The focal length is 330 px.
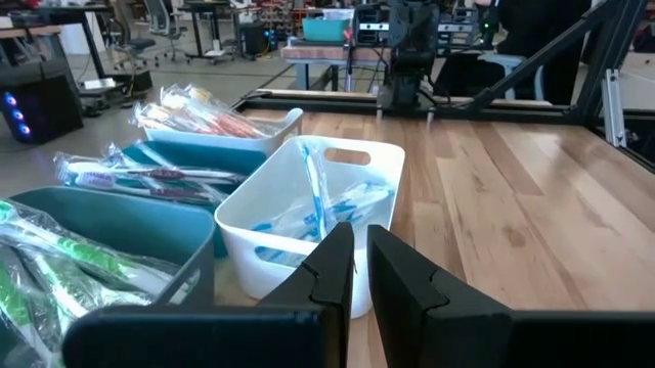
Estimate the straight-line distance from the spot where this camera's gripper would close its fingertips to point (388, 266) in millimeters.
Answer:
33

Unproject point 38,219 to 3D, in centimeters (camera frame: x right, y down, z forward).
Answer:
(-23.8, 2.7, 26.8)

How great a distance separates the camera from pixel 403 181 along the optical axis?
1.433ft

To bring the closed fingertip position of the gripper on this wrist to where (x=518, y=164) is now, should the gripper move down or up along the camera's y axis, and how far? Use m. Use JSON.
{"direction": "up", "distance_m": 0.052}

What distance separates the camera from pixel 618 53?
1.958ft

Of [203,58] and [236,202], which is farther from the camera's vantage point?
[203,58]

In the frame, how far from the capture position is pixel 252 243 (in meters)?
0.26

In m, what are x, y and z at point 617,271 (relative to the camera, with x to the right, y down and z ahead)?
(0.266, 0.079, 0.302)

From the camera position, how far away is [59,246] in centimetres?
24.8

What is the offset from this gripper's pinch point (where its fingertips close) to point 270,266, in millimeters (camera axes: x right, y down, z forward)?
(-57, 45, 156)

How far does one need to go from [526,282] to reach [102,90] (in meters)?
3.89

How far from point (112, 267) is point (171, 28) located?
189.69 inches

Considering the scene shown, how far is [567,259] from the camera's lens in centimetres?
31.6

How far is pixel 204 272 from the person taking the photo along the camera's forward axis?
10.40 inches

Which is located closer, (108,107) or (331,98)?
(331,98)

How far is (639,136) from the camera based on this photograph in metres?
0.66

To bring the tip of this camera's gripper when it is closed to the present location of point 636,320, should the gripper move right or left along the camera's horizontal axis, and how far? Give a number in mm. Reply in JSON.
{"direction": "right", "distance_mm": 22}

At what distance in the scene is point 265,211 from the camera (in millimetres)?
356

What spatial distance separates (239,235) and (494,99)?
0.62 m

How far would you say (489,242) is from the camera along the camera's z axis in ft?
1.10

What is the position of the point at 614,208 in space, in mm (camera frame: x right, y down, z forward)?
(338, 26, 389)

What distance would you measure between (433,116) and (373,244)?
611mm

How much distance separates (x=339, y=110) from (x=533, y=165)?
36.3 cm

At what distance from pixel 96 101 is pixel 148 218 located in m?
3.64

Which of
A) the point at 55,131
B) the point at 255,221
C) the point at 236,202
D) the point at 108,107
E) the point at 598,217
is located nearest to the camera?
the point at 236,202

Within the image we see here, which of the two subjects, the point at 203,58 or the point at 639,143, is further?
the point at 203,58

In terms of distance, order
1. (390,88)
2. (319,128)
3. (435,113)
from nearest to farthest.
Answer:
(319,128)
(435,113)
(390,88)
